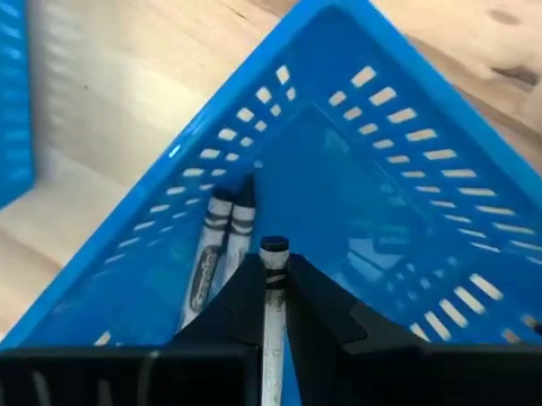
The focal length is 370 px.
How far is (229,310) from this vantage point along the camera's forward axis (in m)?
0.07

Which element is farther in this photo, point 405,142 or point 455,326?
point 455,326

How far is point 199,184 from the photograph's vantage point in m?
0.12

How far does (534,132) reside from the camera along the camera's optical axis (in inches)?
5.22

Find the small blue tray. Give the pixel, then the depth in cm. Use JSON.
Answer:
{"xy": [426, 214], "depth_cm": 13.8}

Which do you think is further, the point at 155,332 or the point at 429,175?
the point at 155,332

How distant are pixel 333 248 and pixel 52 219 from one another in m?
0.12

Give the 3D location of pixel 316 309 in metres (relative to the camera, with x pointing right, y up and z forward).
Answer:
(0.009, -0.021, 0.073)

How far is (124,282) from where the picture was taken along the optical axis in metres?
0.14

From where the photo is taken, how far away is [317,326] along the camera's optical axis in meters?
0.07

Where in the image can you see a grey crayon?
[272, 305]

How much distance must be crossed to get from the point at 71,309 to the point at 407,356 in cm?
9.8

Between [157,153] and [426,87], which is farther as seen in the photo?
[157,153]

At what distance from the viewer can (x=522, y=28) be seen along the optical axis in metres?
0.13

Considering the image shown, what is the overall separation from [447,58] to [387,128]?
0.04 m

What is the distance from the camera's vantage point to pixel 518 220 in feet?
0.31

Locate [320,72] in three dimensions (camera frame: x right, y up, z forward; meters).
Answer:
(0.014, 0.038, 0.109)

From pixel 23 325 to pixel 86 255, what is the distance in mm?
29

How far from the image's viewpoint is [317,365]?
7.4cm
